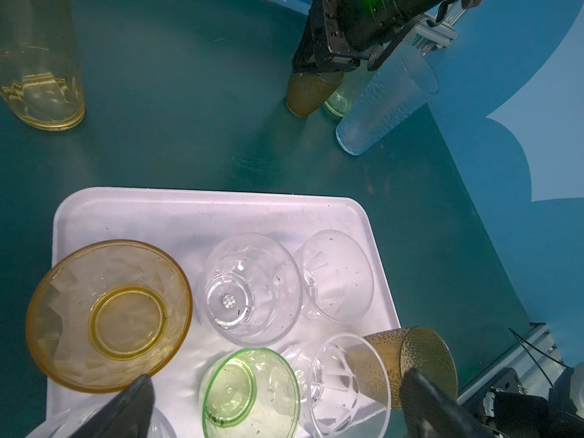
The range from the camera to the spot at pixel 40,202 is 20 centimeters.
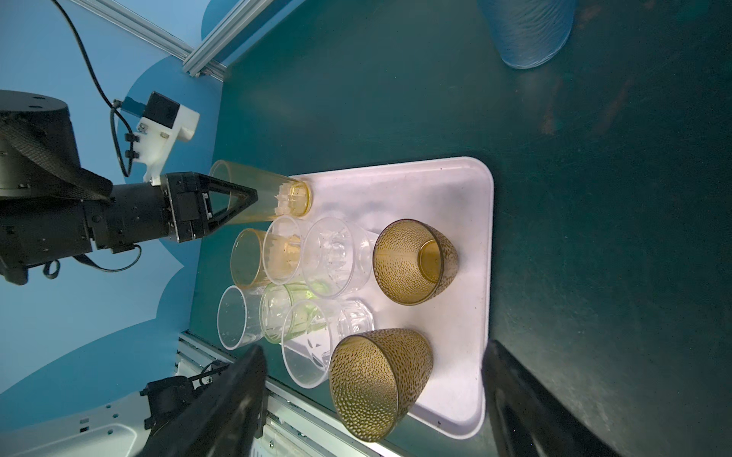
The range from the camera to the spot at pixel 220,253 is 64 centimeters.
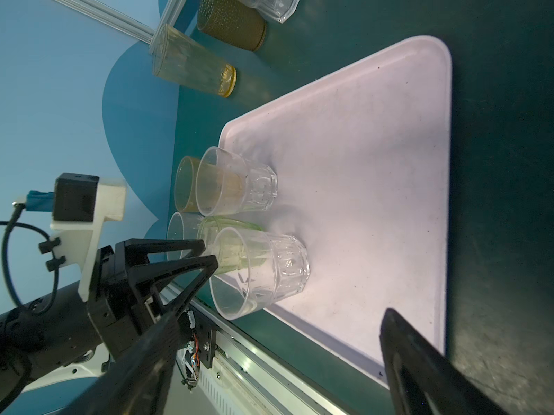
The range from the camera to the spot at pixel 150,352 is 8 centimeters.
